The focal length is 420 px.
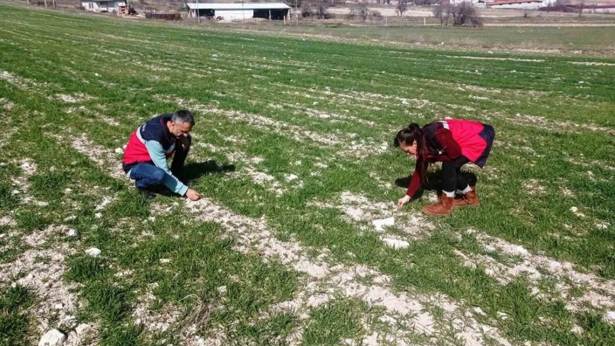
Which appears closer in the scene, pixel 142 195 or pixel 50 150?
pixel 142 195

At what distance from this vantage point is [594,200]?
6.28 meters

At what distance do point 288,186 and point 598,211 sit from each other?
448 centimetres

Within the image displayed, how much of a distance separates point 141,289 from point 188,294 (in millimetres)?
474

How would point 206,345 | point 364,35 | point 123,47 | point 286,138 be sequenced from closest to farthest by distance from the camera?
point 206,345, point 286,138, point 123,47, point 364,35

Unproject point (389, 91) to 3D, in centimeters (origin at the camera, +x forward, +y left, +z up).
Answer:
(1529, -301, 300)

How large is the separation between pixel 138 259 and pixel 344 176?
3.55m

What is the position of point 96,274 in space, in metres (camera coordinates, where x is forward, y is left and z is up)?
(4.21, 2.13, -1.03)

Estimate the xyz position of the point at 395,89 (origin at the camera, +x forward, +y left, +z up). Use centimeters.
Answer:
(1550, -327, 308)

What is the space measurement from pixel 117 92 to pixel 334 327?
11.0 m

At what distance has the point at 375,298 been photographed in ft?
13.4

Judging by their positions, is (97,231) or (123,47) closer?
(97,231)

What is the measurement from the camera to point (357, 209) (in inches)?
234

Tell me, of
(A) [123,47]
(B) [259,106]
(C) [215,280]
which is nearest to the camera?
(C) [215,280]

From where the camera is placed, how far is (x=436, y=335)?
3.63 m

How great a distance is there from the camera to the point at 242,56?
2402 centimetres

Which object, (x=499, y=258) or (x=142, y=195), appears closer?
(x=499, y=258)

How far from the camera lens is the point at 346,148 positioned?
8625mm

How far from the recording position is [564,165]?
779 cm

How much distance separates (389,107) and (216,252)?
355 inches

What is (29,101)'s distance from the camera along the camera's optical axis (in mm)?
10523

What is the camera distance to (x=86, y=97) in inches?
453

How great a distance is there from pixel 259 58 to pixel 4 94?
14.5 m
